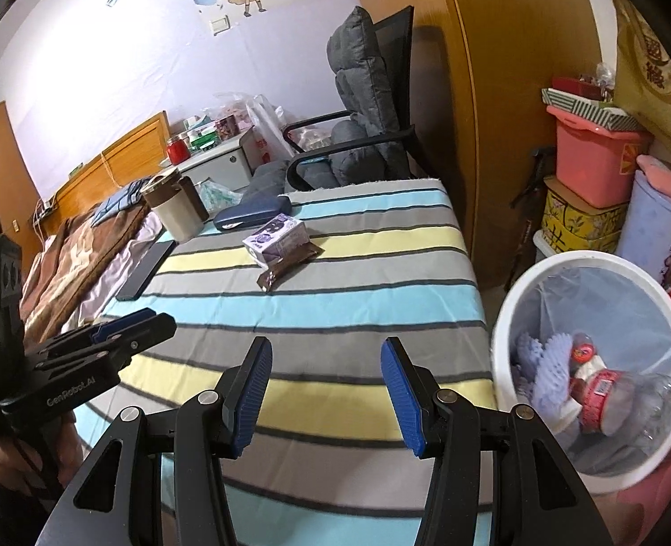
Question: How far from the camera would you say the spot at (266, 148) is? Answer in centimeters.
Answer: 105.6

Question: How far is the spot at (198, 129) from me, looking through this camera? Answer in centimeters.
Answer: 95.0

Question: What's the camera's distance to the spot at (212, 376)? Answer in centimeters.
Answer: 23.6

Question: Is the spot at (377, 308) or the spot at (419, 381) the nearer one?
Answer: spot at (419, 381)

Question: If I'm looking through this camera, how far away is the spot at (333, 422)? Answer in centimeters.
Answer: 18.3

Question: Give the depth of the spot at (287, 252) relative to the camera. Answer in centimeters.
Answer: 33.6

